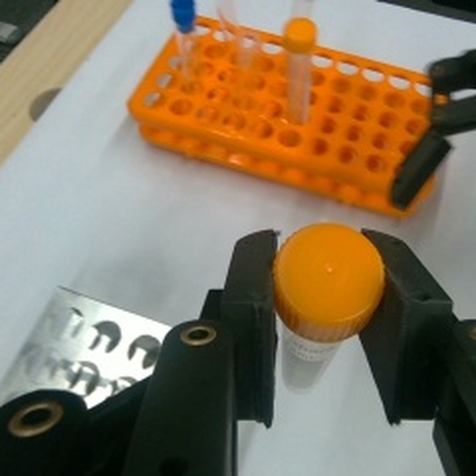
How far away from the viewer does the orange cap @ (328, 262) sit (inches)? 3.1 in.
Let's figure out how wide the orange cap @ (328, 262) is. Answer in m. 0.020 m.
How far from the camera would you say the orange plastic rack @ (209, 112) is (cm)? 33.9 cm.
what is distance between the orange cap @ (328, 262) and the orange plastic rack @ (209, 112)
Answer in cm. 28.8 cm.
